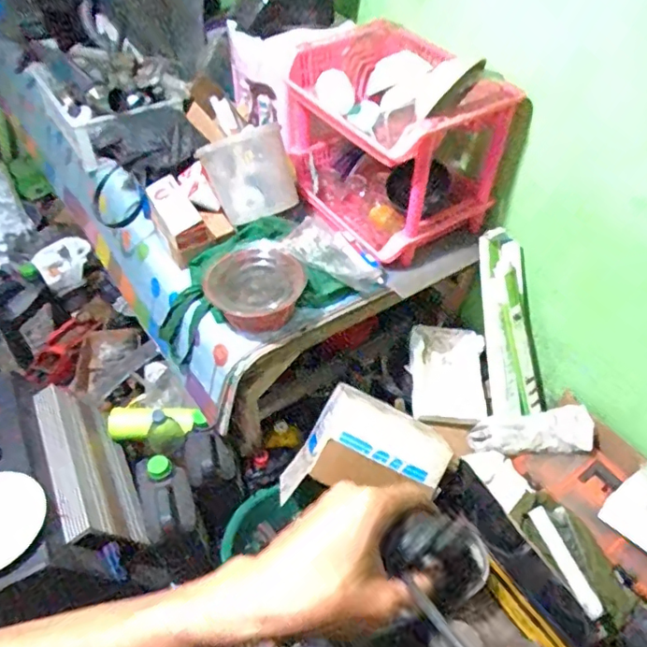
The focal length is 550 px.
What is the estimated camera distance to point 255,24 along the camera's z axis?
1.256 meters

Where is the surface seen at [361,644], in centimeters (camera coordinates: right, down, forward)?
(8.8, 74.6, 127.6)

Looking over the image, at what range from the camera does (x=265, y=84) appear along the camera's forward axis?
1387mm

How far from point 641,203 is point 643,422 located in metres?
0.490

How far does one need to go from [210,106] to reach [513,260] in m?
0.862

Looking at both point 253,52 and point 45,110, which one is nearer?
point 253,52

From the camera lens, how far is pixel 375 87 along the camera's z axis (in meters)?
1.227

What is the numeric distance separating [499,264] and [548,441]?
17.83 inches

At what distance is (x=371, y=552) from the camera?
0.322 metres

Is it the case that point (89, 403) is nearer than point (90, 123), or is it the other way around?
point (90, 123)

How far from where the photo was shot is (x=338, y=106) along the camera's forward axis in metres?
1.212

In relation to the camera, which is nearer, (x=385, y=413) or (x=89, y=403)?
(x=385, y=413)

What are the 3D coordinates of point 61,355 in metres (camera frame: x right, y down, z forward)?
(-0.865, 0.106, 1.811)

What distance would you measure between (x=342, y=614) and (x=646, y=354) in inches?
44.97

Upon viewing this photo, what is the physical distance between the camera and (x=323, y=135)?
141.0 cm

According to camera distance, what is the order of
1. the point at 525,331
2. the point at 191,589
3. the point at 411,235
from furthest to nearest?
the point at 525,331, the point at 411,235, the point at 191,589

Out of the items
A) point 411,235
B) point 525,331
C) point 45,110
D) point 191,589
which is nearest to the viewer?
point 191,589

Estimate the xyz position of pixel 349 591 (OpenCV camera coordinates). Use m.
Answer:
(0.015, 0.154, 0.316)

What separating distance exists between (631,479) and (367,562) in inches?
45.25

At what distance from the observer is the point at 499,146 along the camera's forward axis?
1.181m

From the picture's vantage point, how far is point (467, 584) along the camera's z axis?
4.203 ft

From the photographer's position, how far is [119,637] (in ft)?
1.026

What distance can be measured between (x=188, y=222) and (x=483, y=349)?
0.807m
